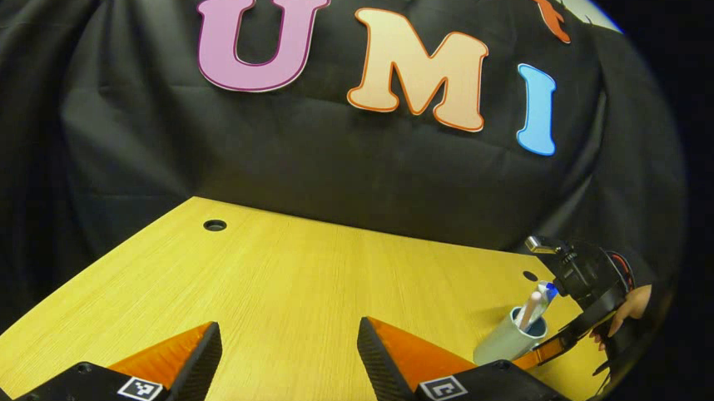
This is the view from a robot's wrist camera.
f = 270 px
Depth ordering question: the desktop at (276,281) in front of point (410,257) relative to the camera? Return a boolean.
true
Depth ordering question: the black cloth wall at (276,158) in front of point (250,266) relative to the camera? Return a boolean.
false
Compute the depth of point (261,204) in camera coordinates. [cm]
roughly 69.2 centimeters
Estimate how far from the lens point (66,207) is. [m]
roughly 0.495 meters
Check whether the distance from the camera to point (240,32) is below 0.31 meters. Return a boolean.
false
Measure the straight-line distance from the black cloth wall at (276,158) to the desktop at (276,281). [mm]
roughly 353 millimeters
